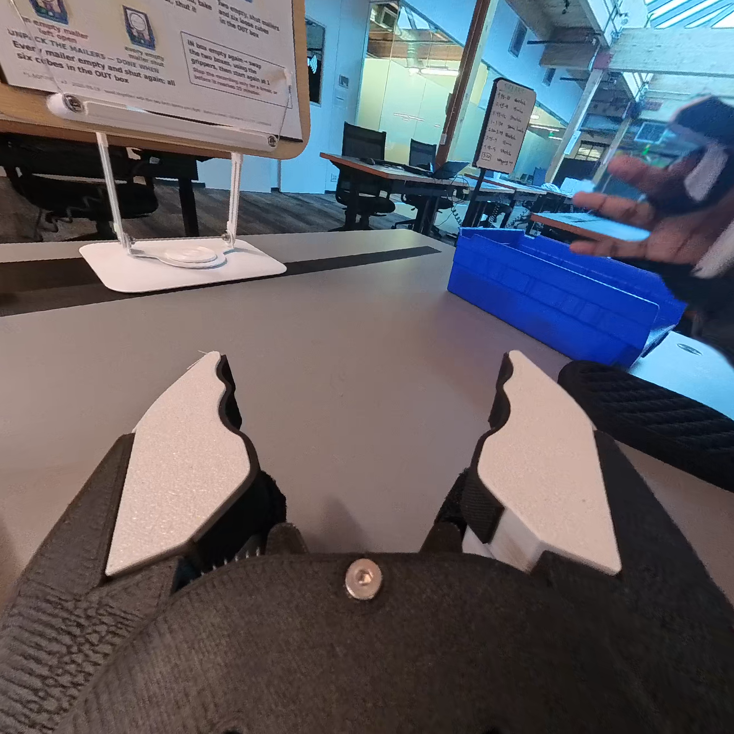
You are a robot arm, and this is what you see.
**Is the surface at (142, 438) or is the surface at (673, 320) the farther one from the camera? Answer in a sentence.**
That's the surface at (673, 320).

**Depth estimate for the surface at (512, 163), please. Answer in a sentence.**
It's about 154cm away.

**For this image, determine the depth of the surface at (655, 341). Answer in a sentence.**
I'd estimate 42cm.

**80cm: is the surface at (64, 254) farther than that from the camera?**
nope

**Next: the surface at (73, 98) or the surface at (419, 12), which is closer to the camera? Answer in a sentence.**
It looks like the surface at (73, 98) is nearer.

